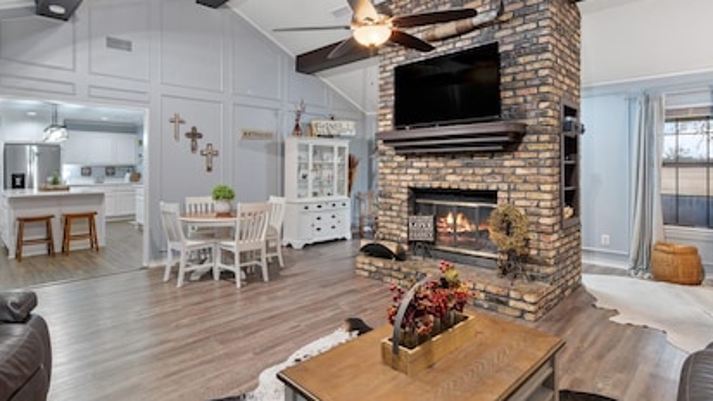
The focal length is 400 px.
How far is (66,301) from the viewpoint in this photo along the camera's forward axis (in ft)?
12.7

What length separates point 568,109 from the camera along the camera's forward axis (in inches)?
165

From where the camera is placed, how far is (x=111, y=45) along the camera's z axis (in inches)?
190

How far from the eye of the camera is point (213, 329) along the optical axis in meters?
3.29

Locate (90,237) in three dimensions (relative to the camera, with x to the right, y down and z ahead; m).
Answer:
(-4.40, 0.59, 6.39)

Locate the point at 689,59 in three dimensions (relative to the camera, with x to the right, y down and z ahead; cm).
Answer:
(386, -167, 483)

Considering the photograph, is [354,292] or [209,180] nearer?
[354,292]

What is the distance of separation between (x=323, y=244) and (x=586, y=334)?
434 centimetres

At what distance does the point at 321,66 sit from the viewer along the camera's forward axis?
21.7 feet

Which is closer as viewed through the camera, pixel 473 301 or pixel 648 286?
pixel 473 301

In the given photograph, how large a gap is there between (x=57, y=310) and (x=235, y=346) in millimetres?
1973

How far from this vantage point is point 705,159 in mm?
5245

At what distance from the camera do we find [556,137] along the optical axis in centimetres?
394

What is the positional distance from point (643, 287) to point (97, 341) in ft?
17.6

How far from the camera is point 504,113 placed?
13.5 ft

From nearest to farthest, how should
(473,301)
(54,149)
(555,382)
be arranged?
(555,382), (473,301), (54,149)

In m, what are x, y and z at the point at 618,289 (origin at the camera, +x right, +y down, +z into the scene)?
(2.80, 0.93, 4.58)

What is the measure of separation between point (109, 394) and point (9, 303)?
0.79 metres

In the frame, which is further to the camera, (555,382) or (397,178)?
(397,178)

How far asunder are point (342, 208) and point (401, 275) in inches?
119

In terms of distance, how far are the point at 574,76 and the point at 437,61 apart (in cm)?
142

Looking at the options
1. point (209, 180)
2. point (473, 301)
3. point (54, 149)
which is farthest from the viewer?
point (54, 149)

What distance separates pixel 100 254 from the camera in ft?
19.6
